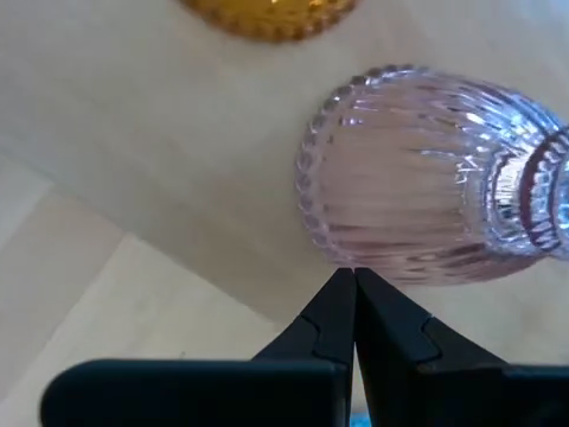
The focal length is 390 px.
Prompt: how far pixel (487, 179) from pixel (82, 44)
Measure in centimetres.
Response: about 11.4cm

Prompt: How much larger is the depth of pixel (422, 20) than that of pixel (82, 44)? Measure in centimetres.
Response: about 2.4cm

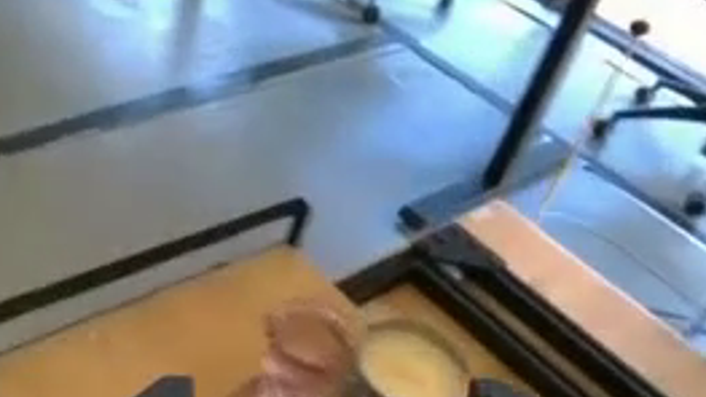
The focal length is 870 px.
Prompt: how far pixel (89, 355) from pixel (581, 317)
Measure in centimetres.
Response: about 49.6cm

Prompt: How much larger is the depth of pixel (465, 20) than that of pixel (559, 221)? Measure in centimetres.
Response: about 86.1cm

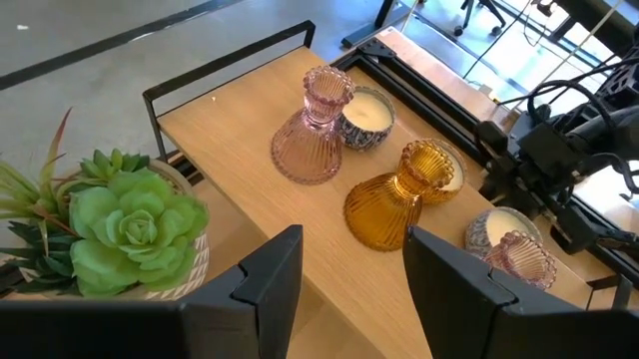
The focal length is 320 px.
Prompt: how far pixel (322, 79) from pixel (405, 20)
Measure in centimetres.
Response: about 239.1cm

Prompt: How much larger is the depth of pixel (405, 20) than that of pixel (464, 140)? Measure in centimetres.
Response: about 170.5cm

